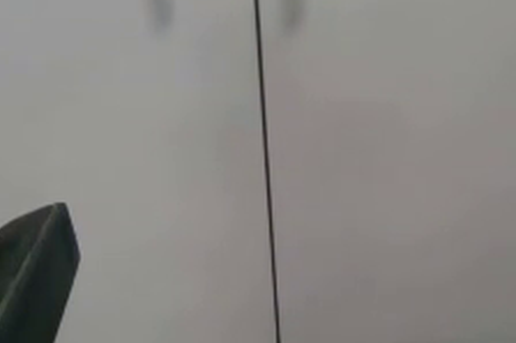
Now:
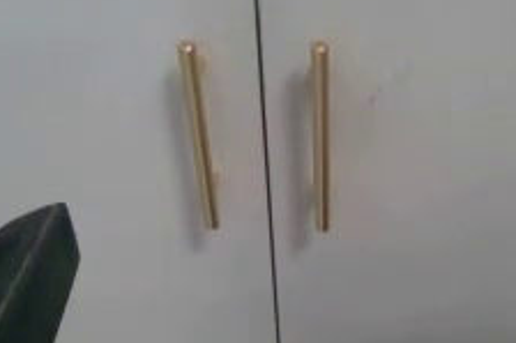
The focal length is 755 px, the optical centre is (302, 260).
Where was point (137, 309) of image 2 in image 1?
[92, 121]
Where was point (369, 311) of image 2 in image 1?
[379, 123]
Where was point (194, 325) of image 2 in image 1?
[164, 146]
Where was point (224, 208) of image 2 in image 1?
out of view
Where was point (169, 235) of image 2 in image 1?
[127, 3]
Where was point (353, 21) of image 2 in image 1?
out of view
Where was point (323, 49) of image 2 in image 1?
out of view
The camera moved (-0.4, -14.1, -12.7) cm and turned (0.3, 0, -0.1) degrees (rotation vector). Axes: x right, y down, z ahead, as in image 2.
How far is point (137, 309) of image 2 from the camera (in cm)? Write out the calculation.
Same point in image 1: (92, 121)
Lens distortion: small
Without the rotation = (92, 121) rotated by (-0.3, 0, 0.1) degrees = (92, 125)
Disparity in y = 125 - 309 = -184 px
Pixels from centre = 125 - 260 = -135 px
Depth = (focal length * move down - pixels from centre * move ahead) / disparity = (755 * (-14.1) - (-135) * (-12.7)) / (-184) = (-10645.5 - 1714.5) / (-184) = -12360 / (-184) = 67.2 cm
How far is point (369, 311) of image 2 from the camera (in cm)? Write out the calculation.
Same point in image 1: (379, 123)
Lens distortion: small
Without the rotation = (379, 123) rotated by (-0.3, 0, 0.1) degrees = (379, 127)
Disparity in y = 127 - 311 = -184 px
Pixels from centre = 127 - 260 = -133 px
Depth = (focal length * move down - pixels from centre * move ahead) / disparity = (755 * (-14.1) - (-133) * (-12.7)) / (-184) = (-10645.5 - 1689.1) / (-184) = -12334.6 / (-184) = 67.0 cm
